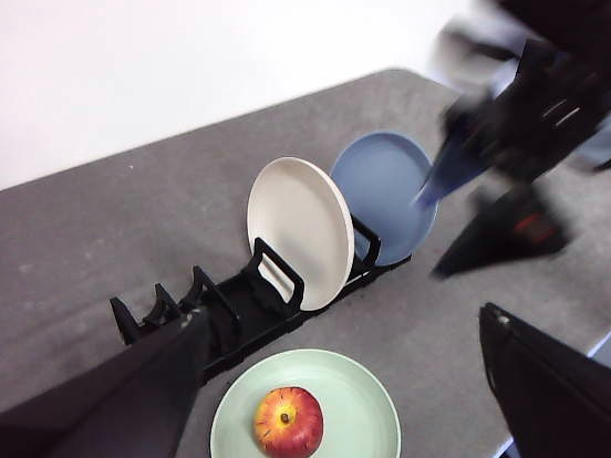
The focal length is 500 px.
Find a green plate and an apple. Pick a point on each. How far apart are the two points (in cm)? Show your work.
Green plate: at (356, 453), depth ≈ 54.5 cm
Apple: at (288, 422), depth ≈ 50.1 cm
Gap in the image plane ≈ 8.6 cm
Depth gap = 54.5 - 50.1 = 4.4 cm
Total distance = √(gap in the image plane² + depth gap²) = √(8.6² + 4.4²) = 9.7 cm
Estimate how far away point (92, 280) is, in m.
0.692
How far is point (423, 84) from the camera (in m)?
1.214
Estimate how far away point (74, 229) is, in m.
0.763
